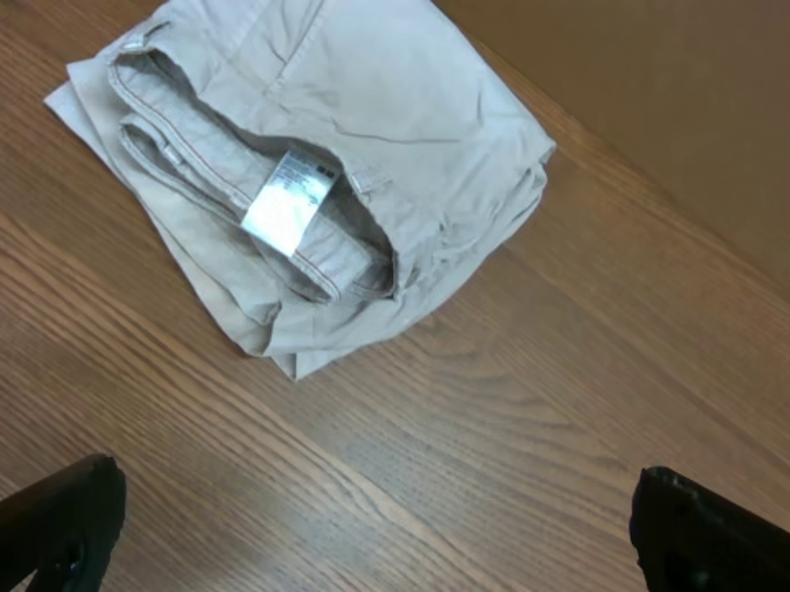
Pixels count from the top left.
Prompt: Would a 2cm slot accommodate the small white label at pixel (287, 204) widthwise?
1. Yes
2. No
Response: 2

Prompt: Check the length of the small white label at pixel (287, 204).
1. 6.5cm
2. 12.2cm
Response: 1

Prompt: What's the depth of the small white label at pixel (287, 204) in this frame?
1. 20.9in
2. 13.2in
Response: 2

